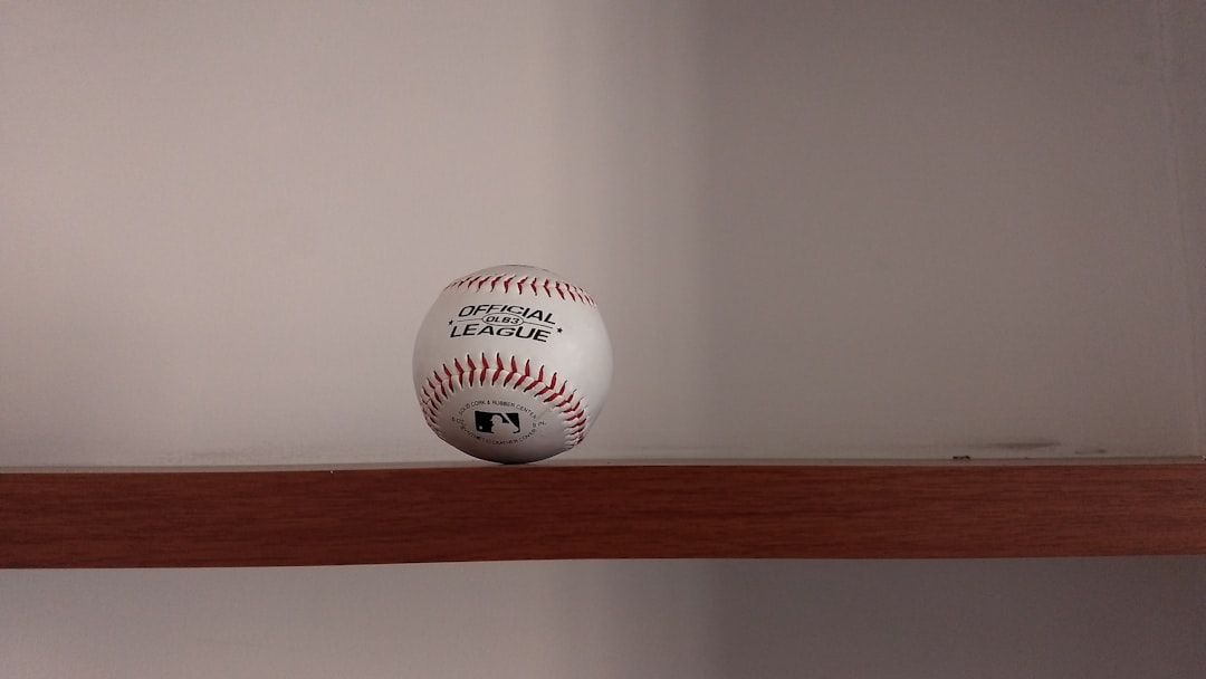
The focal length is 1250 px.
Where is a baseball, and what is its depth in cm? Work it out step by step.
Pixel: (513, 363)
Edge pixels: (440, 436), (585, 290)
Apparent size = √((585 - 440)² + (436 - 290)²) = 206 px
Actual size ≈ 7.4 cm
Depth = focal length · actual size / apparent size = 1250 · 7.4 / 206 = 44.9 cm
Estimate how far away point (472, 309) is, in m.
0.45
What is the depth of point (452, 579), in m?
0.61
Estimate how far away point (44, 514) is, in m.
0.44
